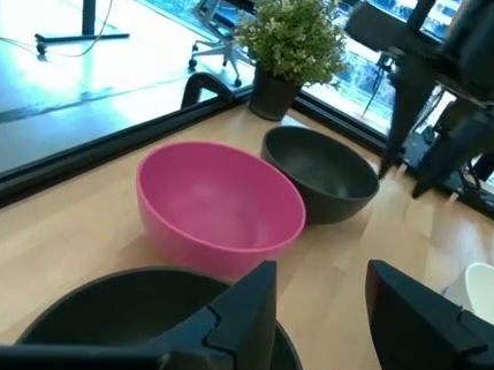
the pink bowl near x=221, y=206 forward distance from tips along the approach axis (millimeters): 273
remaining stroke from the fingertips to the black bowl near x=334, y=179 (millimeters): 406
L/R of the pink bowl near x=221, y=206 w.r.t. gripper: left
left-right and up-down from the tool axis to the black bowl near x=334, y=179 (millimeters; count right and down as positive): (+53, +79)
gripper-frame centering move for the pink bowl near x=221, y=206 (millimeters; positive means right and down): (-81, +74)
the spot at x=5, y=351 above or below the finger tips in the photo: below
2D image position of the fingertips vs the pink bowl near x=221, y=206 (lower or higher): lower
